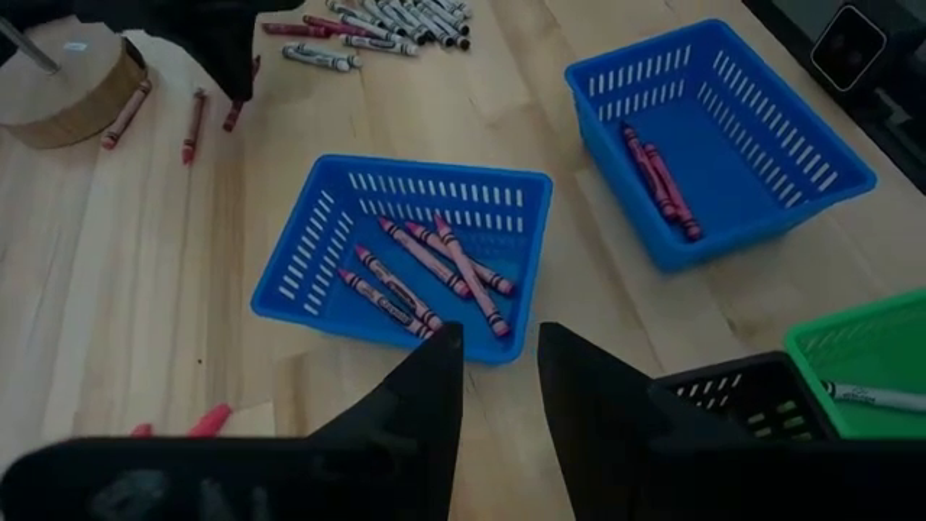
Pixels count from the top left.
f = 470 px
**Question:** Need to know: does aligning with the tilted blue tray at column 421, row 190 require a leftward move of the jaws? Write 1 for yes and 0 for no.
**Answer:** 1

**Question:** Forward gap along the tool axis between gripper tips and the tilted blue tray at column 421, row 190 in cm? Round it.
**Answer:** Around 20 cm to go.

